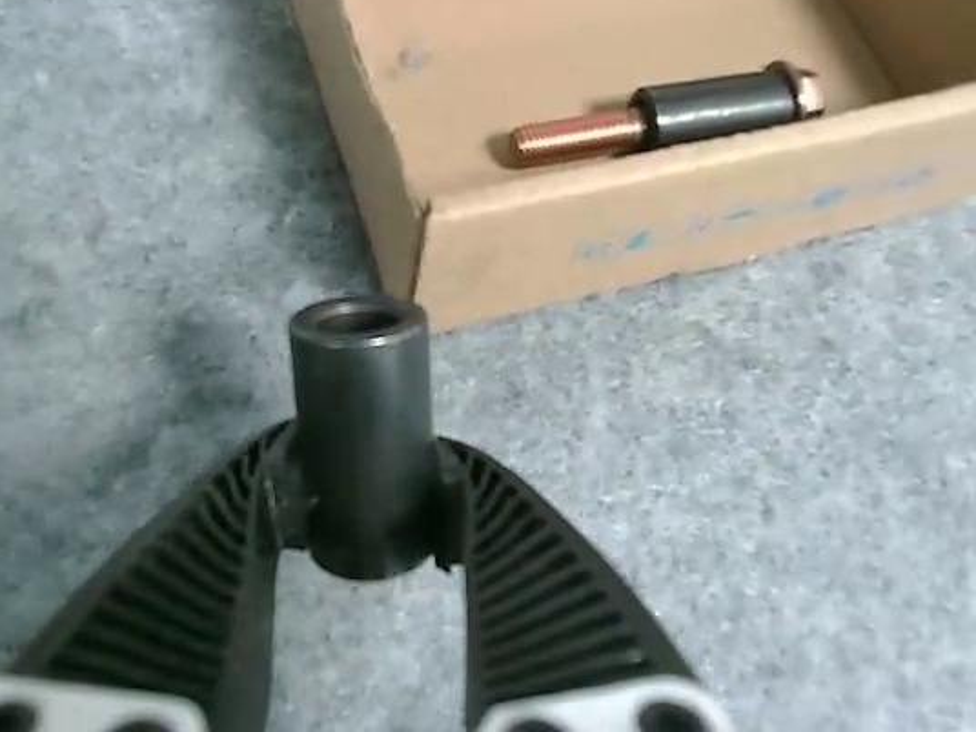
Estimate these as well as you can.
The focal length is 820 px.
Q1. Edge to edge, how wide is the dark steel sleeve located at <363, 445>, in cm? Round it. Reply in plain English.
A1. The dark steel sleeve located at <363, 445> is approximately 2 centimetres in width.

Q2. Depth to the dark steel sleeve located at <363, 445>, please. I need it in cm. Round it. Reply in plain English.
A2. The dark steel sleeve located at <363, 445> appears at a camera distance of 11 centimetres.

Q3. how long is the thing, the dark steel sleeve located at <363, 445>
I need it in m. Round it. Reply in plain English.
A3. Physically, the dark steel sleeve located at <363, 445> is about 0.04 metres in length.

